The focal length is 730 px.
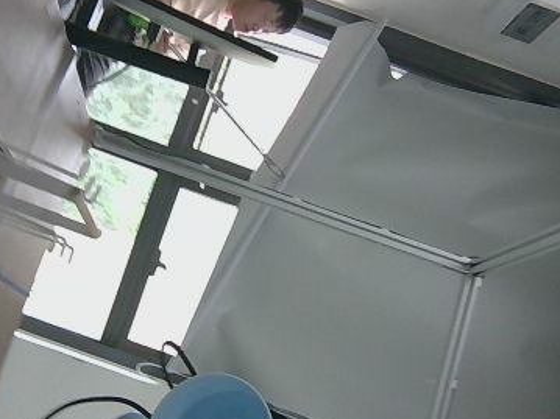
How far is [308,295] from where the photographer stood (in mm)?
2901

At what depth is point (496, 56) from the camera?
10.730 ft

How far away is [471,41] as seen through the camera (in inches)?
126.20

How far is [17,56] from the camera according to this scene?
1008 millimetres

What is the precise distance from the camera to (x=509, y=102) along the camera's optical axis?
3361 millimetres

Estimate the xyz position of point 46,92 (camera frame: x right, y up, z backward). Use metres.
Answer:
(-0.386, 0.194, -1.181)

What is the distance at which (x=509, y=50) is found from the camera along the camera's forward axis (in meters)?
3.181

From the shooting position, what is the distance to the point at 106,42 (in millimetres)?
1398

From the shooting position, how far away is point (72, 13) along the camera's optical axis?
140.7 cm

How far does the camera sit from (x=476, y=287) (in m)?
1.661
